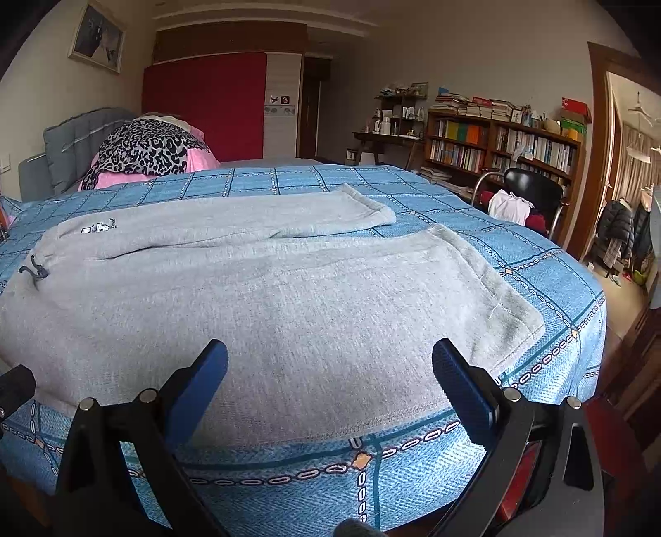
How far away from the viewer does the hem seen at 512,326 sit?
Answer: Somewhere near 18 cm.
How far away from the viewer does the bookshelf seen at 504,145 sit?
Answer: Somewhere near 152 cm.
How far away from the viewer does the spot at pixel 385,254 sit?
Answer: Somewhere near 28 cm.
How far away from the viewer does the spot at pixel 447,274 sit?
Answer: Somewhere near 25 cm.
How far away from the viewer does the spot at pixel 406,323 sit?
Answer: Somewhere near 19 cm.
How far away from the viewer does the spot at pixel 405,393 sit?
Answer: Somewhere near 14 cm.
